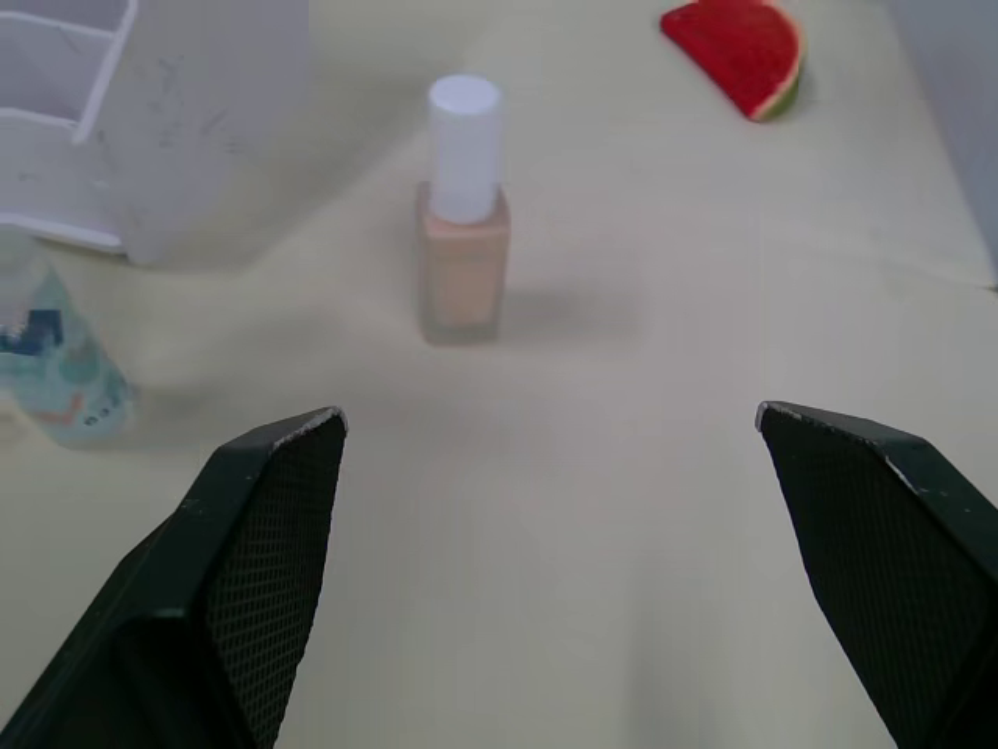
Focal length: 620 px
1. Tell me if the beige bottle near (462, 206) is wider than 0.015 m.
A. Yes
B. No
A
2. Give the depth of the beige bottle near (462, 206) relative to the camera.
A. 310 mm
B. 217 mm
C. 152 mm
B
